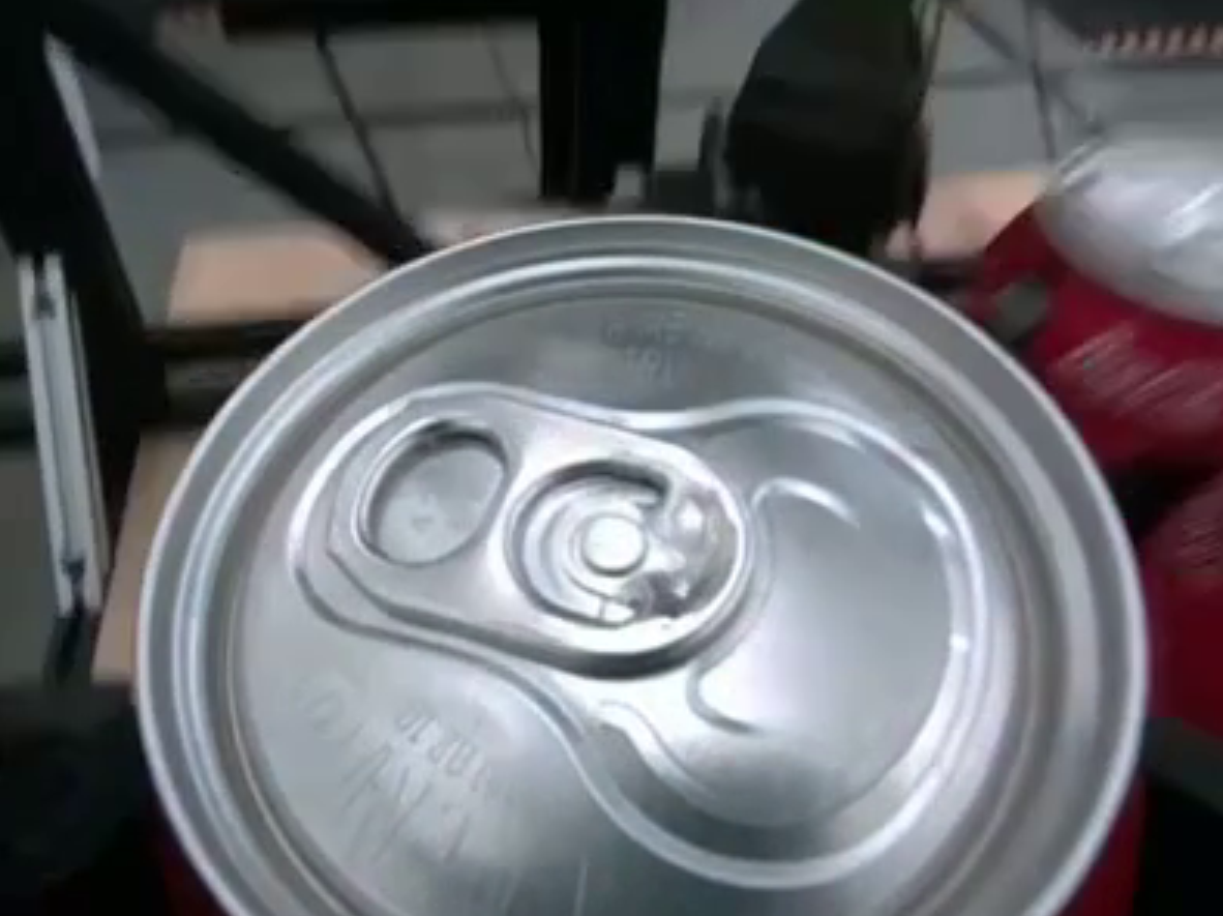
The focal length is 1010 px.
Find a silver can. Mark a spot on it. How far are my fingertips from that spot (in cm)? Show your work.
Where the fingertips would meet: pixel (623, 655), depth: about 10.9 cm
Silver can: pixel (644, 638), depth: about 6.9 cm
Forward = object depth - fingertip depth = 6.9 - 10.9 = -4.0 cm
Right of the fingertips: about -0.2 cm
Down from the fingertips: about -0.8 cm
Distance = sqrt(forward^2 + right^2 + down^2) = sqrt((-4.0)^2 + (-0.2)^2 + (-0.8)^2) = 4.1 cm
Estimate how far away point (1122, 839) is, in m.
0.065
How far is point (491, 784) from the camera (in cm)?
6.7
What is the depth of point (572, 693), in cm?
6.8
